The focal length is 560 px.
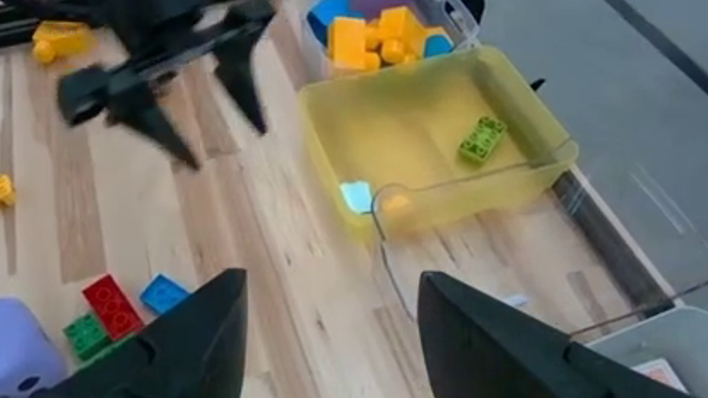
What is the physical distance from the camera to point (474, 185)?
56.2 cm

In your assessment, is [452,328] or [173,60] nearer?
[452,328]

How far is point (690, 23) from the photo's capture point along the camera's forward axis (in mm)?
2319

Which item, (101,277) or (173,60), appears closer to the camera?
(173,60)

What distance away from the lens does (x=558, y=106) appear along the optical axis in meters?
1.99

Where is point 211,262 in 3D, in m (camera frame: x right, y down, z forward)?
(-0.148, 0.065, 0.560)

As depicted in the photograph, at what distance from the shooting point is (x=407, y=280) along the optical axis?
0.57m

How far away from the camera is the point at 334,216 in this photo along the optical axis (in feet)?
2.00

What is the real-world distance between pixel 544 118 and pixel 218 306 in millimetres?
605

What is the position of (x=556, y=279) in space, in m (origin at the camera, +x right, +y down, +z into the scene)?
(0.201, 0.081, 0.587)

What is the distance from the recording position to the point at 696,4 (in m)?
2.40

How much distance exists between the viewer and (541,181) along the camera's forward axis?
0.61 m

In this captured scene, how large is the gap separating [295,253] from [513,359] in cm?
51.2

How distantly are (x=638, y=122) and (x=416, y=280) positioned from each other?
1686 mm

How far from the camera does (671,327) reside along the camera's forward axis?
50.3cm

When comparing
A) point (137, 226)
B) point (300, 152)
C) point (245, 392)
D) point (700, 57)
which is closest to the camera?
point (245, 392)

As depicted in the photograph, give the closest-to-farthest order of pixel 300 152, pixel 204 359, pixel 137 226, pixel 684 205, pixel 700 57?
pixel 204 359
pixel 137 226
pixel 300 152
pixel 684 205
pixel 700 57

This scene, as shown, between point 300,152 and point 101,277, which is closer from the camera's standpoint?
point 101,277

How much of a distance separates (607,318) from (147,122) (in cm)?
46.2

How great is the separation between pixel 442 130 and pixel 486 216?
5.05 inches

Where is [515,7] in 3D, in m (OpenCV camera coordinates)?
(0.640, -0.770, 2.320)

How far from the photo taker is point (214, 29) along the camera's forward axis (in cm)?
41.6

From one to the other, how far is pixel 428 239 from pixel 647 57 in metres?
1.95
